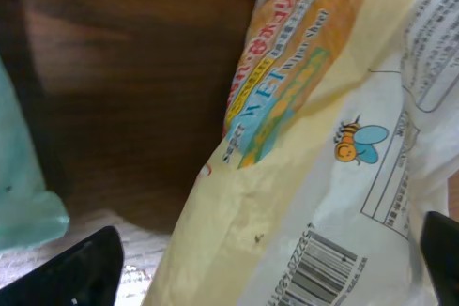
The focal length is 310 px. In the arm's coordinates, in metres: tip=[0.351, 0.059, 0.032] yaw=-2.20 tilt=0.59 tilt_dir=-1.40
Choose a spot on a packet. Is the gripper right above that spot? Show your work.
Packet: pixel (16, 216)
Spot straight below the gripper: (262, 247)
Error right in the picture ≈ -0.068 m
Error up in the picture ≈ 0.011 m
Picture right, in the arm's axes = (cos(yaw), sin(yaw)) = (cos(-2.20), sin(-2.20)) = (-0.589, -0.808)
Picture up, in the arm's axes = (-sin(yaw), cos(yaw)) = (0.808, -0.589)
Move = error right × picture right + error up × picture up = -0.068 × (-0.589, -0.808) + 0.011 × (0.808, -0.589) = (0.049, 0.048) m
Goal = tip + move = (0.351, 0.059) + (0.049, 0.048) = (0.400, 0.107) m
Length of the move = √(0.049² + 0.048²) = 0.069 m
Lined up (within 0.02 m)? 0.069 ≥ 0.02, so no
